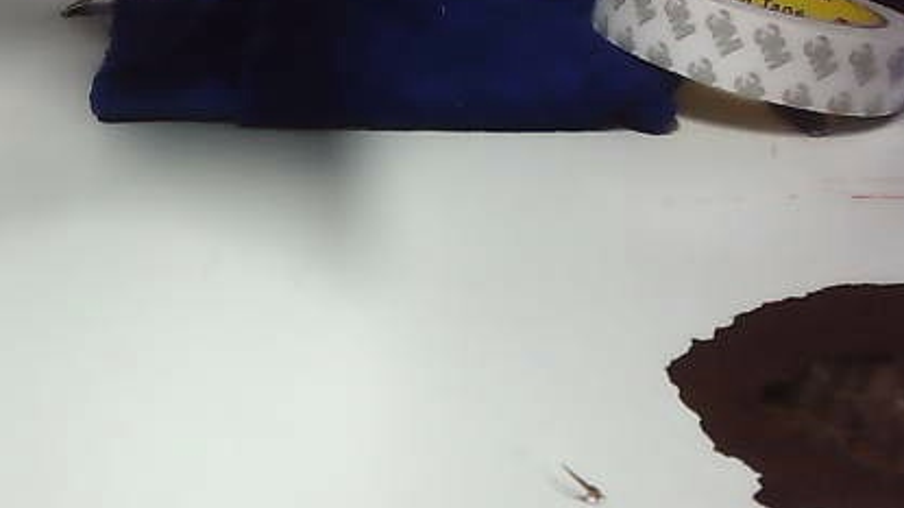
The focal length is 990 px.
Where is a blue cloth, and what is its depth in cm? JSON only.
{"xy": [319, 40], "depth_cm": 36.5}
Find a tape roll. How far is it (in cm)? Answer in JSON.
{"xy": [754, 33], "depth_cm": 32.6}
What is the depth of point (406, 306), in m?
0.256
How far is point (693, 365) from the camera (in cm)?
23.5
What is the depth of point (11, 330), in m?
0.250
